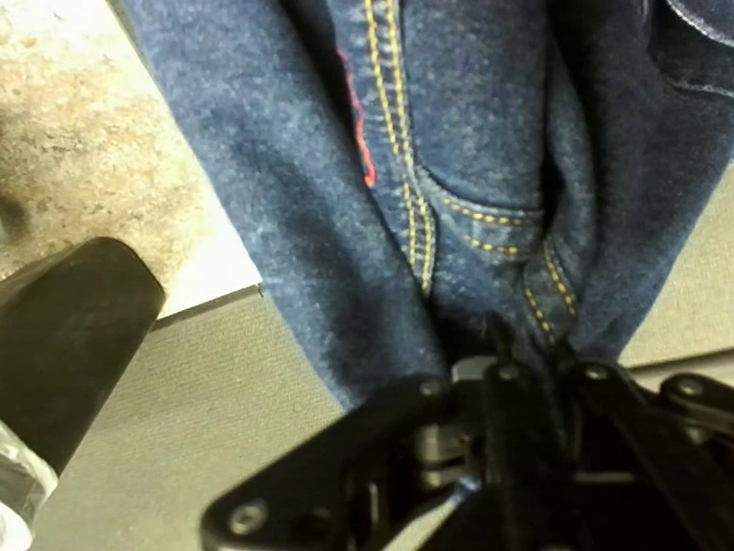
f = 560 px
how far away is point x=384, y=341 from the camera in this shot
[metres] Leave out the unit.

0.189

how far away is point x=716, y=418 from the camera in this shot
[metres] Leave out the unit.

0.105

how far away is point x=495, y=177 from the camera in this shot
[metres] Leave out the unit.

0.158

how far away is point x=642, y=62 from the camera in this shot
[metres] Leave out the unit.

0.154

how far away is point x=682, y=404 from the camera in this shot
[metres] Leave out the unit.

0.110

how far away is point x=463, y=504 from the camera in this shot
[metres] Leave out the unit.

0.090

